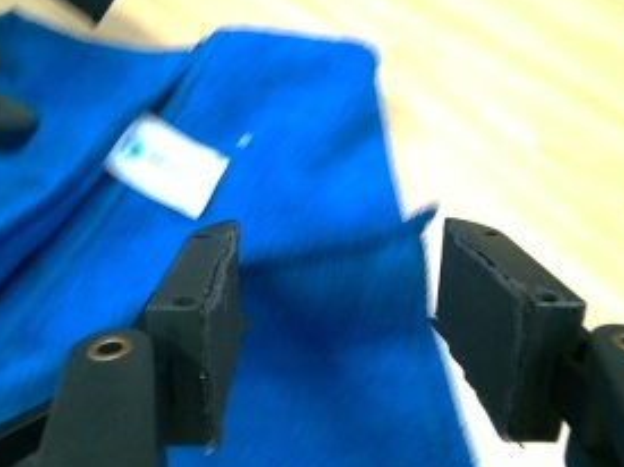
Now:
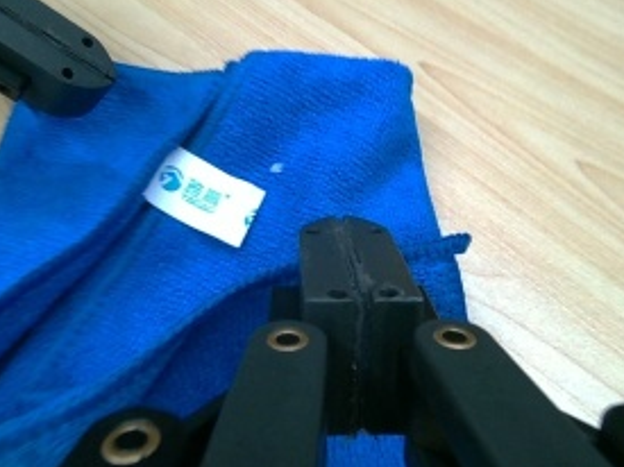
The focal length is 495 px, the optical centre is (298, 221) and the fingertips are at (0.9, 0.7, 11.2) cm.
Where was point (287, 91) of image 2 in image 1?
[253, 70]
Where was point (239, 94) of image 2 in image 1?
[206, 71]
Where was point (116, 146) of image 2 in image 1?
[89, 119]
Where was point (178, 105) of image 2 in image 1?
[147, 82]
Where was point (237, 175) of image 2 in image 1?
[207, 147]
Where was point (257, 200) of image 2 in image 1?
[220, 170]
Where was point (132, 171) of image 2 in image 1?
[91, 142]
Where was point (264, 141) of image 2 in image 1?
[232, 115]
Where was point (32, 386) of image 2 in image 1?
[2, 344]
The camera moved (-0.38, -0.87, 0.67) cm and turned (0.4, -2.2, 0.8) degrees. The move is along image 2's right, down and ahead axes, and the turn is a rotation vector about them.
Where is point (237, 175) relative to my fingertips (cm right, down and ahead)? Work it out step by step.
Same point in image 1: (207, 147)
Lens distortion: small
Corrected for the turn = (207, 147) rotated by (-0.4, 2.2, -0.8) degrees = (226, 152)
Disparity in y = 152 - 175 = -23 px
Pixels from centre = 152 - 221 = -69 px
Depth = (focal length * move down - pixels from centre * move ahead) / disparity = (495 * (-0.87) - (-69) * 0.67) / (-23) = (-430.65 - (-46.23)) / (-23) = -384.42 / (-23) = 16.7 cm
Right of the camera = (x - centre x) * depth / focal length = (237 - 298) * 16.7 / 495 = -2.1 cm
Down from the camera = (y - centre y) * depth / focal length = (175 - 221) * 16.7 / 495 = -1.6 cm
Offset = (right, down, depth) - fingertips = (-2.1, -1.6, 16.7) - (0.9, 0.7, 11.2) = (-3.0, -2.3, 5.5) cm
Between the fingers? no
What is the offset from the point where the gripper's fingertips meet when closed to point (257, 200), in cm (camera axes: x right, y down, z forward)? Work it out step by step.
Same point in image 1: (220, 170)
Lens distortion: small
Corrected for the turn = (220, 170) rotated by (-0.4, 2.2, -0.8) degrees = (239, 175)
Disparity in y = 175 - 200 = -25 px
Pixels from centre = 175 - 221 = -46 px
Depth = (focal length * move down - pixels from centre * move ahead) / disparity = (495 * (-0.87) - (-46) * 0.67) / (-25) = (-430.65 - (-30.82)) / (-25) = -399.83 / (-25) = 16.0 cm
Right of the camera = (x - centre x) * depth / focal length = (257 - 298) * 16.0 / 495 = -1.3 cm
Down from the camera = (y - centre y) * depth / focal length = (200 - 221) * 16.0 / 495 = -0.7 cm
Offset = (right, down, depth) - fingertips = (-1.3, -0.7, 16.0) - (0.9, 0.7, 11.2) = (-2.2, -1.4, 4.8) cm
Between the fingers? no
